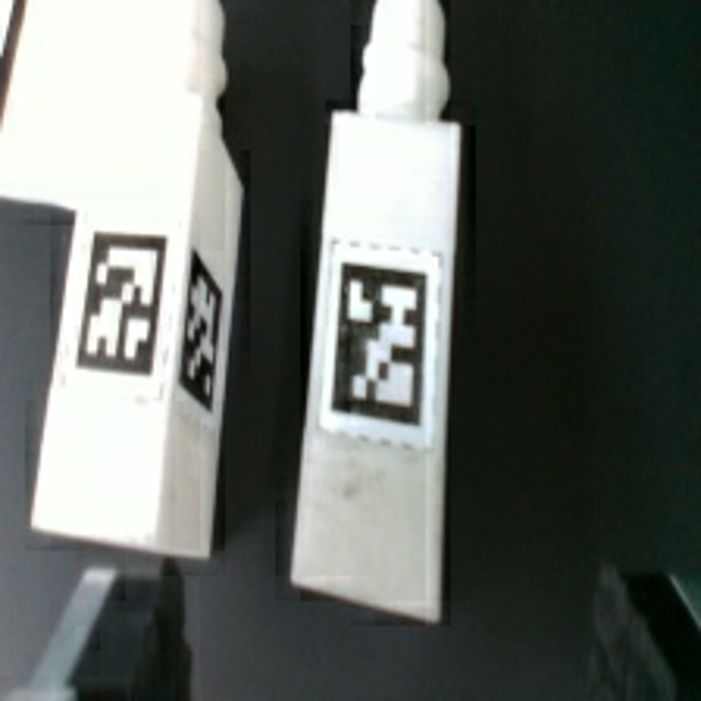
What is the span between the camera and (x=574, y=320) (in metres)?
0.136

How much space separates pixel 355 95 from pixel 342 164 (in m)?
0.043

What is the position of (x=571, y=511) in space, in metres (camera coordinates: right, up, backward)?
(0.056, -0.024, -0.128)

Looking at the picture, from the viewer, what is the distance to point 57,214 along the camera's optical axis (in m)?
0.160

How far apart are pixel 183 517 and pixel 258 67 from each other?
0.085 m

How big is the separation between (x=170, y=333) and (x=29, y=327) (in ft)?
0.226

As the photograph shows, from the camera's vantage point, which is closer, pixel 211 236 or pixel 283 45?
pixel 211 236

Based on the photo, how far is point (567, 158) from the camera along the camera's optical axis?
14.4cm

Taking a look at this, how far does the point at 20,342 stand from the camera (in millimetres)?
154

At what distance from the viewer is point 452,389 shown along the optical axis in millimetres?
137

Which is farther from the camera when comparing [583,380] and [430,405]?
[583,380]

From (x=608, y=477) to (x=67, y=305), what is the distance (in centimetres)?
13.8

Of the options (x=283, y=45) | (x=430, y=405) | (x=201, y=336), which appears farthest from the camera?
(x=283, y=45)

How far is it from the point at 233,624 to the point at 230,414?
0.107ft

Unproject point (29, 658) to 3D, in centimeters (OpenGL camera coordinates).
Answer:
(-9.1, -4.9, -13.8)

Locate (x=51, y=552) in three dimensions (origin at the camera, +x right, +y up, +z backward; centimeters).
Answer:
(-8.7, -3.3, -14.2)

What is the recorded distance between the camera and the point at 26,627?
0.139 meters

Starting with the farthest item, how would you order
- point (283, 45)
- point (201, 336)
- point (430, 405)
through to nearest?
point (283, 45), point (201, 336), point (430, 405)

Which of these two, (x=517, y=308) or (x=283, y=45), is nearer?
(x=517, y=308)

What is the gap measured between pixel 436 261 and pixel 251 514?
0.215ft

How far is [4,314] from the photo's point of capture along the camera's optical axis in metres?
0.156

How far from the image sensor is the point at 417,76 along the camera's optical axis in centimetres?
12.7

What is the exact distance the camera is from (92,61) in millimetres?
168
